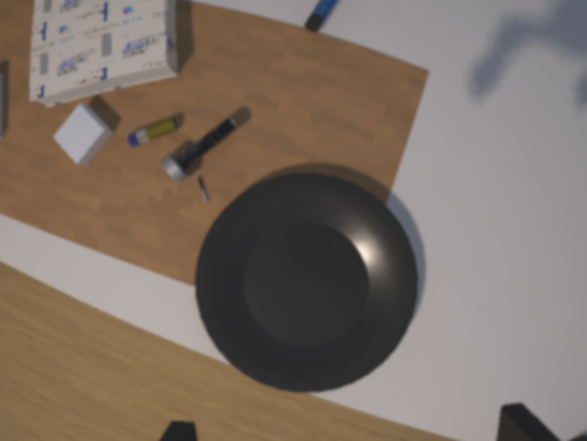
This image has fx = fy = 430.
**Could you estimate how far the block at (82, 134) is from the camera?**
39.2 centimeters.

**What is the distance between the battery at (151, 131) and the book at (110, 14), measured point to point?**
13.4 centimeters.

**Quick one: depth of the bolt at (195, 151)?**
38.9 centimeters.

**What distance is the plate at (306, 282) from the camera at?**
40.5 centimeters.

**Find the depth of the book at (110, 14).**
37.6 centimeters.

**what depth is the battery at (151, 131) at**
39.7 centimeters.

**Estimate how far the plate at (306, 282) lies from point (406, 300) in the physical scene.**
9.8 centimeters.

